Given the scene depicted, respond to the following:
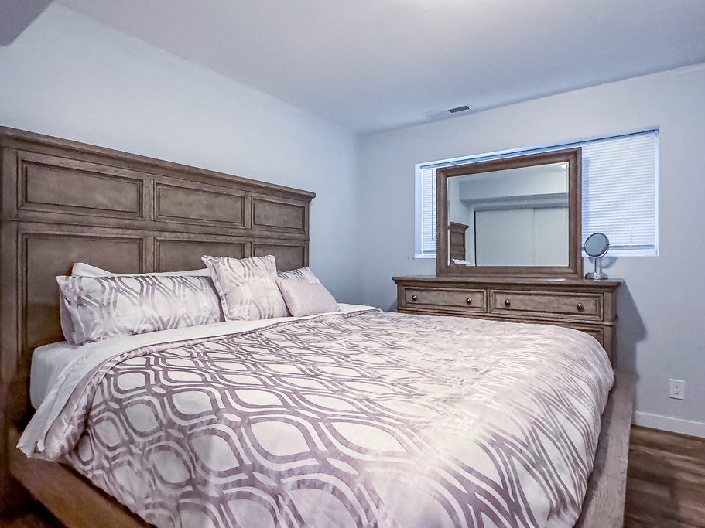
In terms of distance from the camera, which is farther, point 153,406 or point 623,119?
point 623,119

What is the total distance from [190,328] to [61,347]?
0.53m

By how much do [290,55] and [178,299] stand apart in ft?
5.29

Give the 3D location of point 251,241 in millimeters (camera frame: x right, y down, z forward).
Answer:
(-712, -158, 2915)

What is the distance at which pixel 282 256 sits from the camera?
125 inches

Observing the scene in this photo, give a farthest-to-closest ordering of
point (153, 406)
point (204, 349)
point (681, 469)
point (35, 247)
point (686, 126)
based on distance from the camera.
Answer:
point (686, 126), point (681, 469), point (35, 247), point (204, 349), point (153, 406)

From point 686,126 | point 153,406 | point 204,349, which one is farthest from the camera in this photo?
point 686,126

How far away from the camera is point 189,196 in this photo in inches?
99.3

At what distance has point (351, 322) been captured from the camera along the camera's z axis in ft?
7.60

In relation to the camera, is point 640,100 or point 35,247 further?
point 640,100

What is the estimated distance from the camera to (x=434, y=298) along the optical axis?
10.8 feet

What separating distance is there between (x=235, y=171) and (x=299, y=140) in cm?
75

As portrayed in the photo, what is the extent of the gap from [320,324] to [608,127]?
2.45m

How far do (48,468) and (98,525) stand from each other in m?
0.47

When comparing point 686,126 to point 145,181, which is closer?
point 145,181

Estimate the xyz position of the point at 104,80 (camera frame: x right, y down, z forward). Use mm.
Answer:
(-1331, -989, 2200)

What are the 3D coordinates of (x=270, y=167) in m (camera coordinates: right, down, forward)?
(-0.63, -0.74, 3.17)

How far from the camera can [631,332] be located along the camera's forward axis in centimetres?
288

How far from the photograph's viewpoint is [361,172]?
4.13 m

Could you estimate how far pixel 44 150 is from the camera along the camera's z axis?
6.21ft

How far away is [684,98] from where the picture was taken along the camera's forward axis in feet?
8.88

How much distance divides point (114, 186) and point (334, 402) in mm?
1851

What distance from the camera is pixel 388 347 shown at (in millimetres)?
1642
